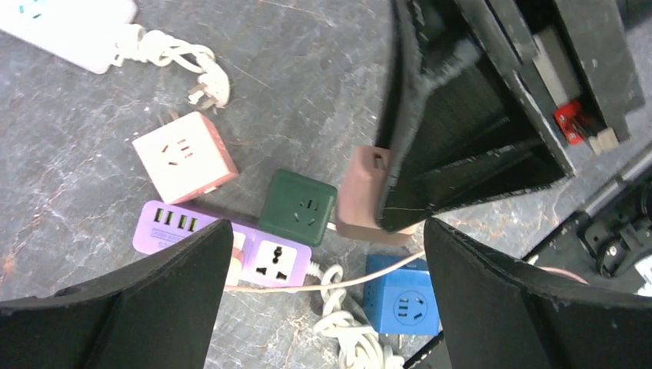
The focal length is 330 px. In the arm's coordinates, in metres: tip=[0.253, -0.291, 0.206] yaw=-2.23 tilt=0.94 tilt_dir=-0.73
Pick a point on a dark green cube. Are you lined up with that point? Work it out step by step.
Dark green cube: at (300, 201)
Going straight down, the gripper lands at: (313, 215)
Offset right in the image ≈ -0.011 m
Offset up in the image ≈ 0.011 m
Image right, in the arm's axes = (cos(yaw), sin(yaw)) = (cos(-2.23), sin(-2.23)) = (-0.612, -0.790)
Image up, in the arm's axes = (-sin(yaw), cos(yaw)) = (0.790, -0.612)
Move = offset right × image right + offset up × image up = -0.011 × (-0.612, -0.790) + 0.011 × (0.790, -0.612) = (0.015, 0.002) m
Goal = tip + move = (0.253, -0.291) + (0.015, 0.002) = (0.268, -0.289) m
Length of the move = √(0.015² + 0.002²) = 0.015 m
Lined up (within 0.02 m)? 0.015 < 0.02, so yes
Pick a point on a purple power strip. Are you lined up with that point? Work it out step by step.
Purple power strip: at (168, 222)
Going straight down, the gripper lands at: (313, 215)
Offset right in the image ≈ -0.130 m
Offset up in the image ≈ -0.006 m
Image right, in the arm's axes = (cos(yaw), sin(yaw)) = (cos(-2.23), sin(-2.23)) = (-0.612, -0.790)
Image up, in the arm's axes = (-sin(yaw), cos(yaw)) = (0.790, -0.612)
Move = offset right × image right + offset up × image up = -0.130 × (-0.612, -0.790) + (-0.006) × (0.790, -0.612) = (0.075, 0.106) m
Goal = tip + move = (0.253, -0.291) + (0.075, 0.106) = (0.328, -0.185) m
Length of the move = √(0.075² + 0.106²) = 0.130 m
Lined up (within 0.02 m)? 0.130 ≥ 0.02, so no
